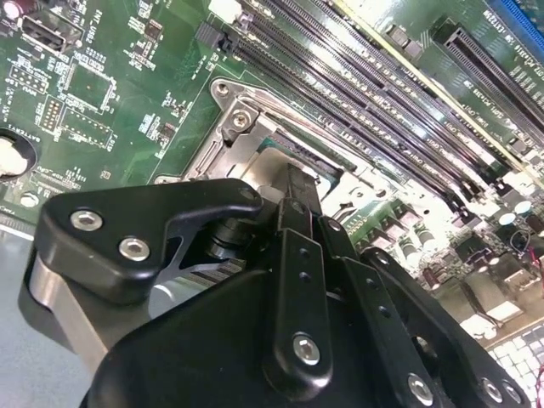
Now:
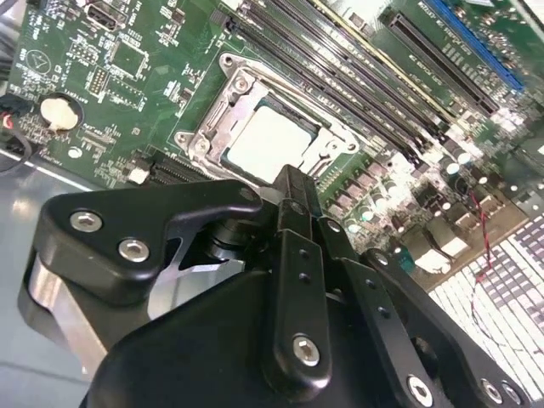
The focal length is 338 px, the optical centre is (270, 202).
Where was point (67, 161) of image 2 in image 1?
[21, 210]
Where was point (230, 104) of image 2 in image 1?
[226, 143]
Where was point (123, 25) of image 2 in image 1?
[79, 43]
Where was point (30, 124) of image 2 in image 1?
out of view
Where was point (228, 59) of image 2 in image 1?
[222, 86]
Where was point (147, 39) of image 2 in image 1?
[113, 61]
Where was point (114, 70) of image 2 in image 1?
[71, 101]
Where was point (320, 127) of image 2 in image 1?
[342, 171]
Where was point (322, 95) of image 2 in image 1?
[346, 132]
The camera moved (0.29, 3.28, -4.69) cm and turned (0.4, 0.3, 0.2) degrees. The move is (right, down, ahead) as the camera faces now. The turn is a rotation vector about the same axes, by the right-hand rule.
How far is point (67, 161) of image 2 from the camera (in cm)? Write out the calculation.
Same point in image 1: (21, 210)
Lens distortion: small
Without the rotation = (21, 210) rotated by (-0.4, -0.3, -0.2) degrees = (18, 213)
Parallax in y = 213 − 161 = 52 px
Pixels from centre = 213 − 202 = 11 px
Depth = (focal length × move down − pixels from centre × move ahead) / parallax = (338 × 3.28 − 11 × (-4.69)) / 52 = (1108.64 − (-51.59)) / 52 = 1160.23 / 52 = 22.3 cm
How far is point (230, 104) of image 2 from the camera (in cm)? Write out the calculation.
Same point in image 1: (226, 143)
Lens distortion: small
Without the rotation = (226, 143) rotated by (-0.4, -0.3, -0.2) degrees = (224, 146)
Parallax in y = 146 − 104 = 42 px
Pixels from centre = 146 − 202 = -56 px
Depth = (focal length × move down − pixels from centre × move ahead) / parallax = (338 × 3.28 − (-56) × (-4.69)) / 42 = (1108.64 − 262.64) / 42 = 846 / 42 = 20.1 cm
